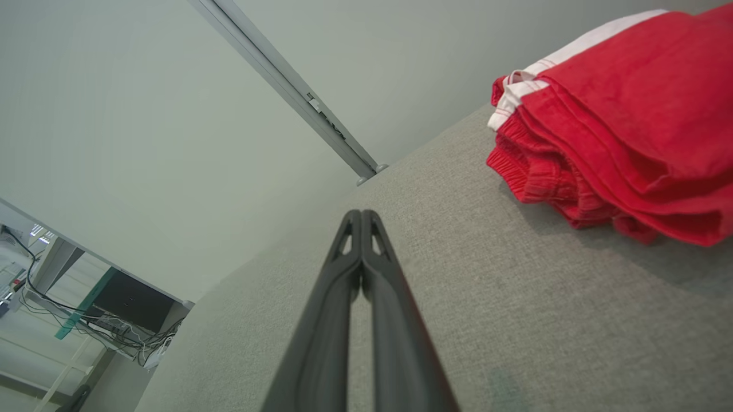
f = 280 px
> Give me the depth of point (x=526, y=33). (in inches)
22.0
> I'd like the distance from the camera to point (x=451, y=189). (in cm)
30.1
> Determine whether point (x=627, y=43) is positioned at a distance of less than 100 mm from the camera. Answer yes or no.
no
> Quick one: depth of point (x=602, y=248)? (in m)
0.172
